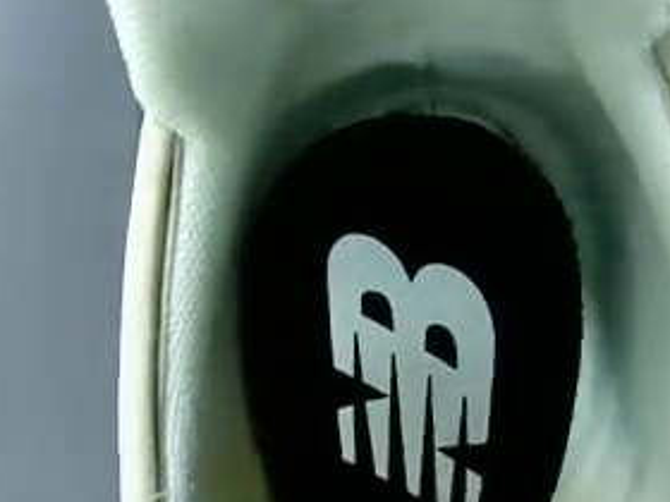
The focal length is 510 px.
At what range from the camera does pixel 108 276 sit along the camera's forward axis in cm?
16.2

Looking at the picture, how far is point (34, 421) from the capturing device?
17.0 centimetres

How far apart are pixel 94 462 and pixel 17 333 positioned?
2.54 inches

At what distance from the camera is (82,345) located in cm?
16.4

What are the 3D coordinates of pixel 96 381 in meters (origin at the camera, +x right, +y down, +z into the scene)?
(-0.086, 0.040, 0.160)

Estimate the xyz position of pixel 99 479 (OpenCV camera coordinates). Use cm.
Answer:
(-9.1, 7.6, 15.6)

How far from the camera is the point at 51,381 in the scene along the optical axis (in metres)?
0.17

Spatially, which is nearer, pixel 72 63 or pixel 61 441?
pixel 61 441

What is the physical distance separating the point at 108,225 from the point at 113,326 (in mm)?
34

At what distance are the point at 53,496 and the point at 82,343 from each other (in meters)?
0.07

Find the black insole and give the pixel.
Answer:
(410, 343)

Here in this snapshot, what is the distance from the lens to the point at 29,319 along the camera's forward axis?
0.576 ft

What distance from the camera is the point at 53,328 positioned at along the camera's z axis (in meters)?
0.17

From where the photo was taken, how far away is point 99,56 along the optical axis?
7.16 inches

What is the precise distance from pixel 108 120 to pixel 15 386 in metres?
0.11

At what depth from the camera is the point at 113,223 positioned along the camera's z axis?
164 mm
